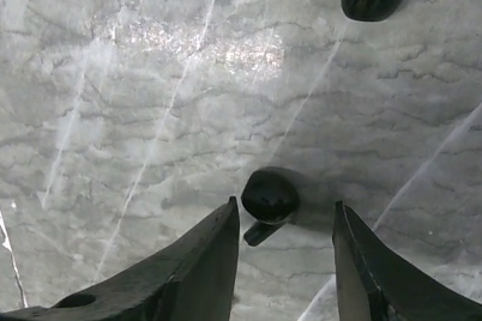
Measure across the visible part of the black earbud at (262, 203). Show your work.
Physical size ≈ 1.7 cm
Edges: (247, 183), (279, 226)
Size in the image = √((279 − 247)² + (226 − 183)²) = 54 px
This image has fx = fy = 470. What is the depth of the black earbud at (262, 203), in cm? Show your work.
Depth = focal length × physical size ÷ size in the image = 470 × 1.7 ÷ 54 = 14.8 cm
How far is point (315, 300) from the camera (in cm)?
17.1
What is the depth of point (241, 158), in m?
0.148
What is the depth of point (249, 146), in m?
0.146
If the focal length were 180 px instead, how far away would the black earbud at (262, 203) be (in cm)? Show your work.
Depth = focal length × physical size ÷ size in the image = 180 × 1.7 ÷ 54 = 5.7 cm
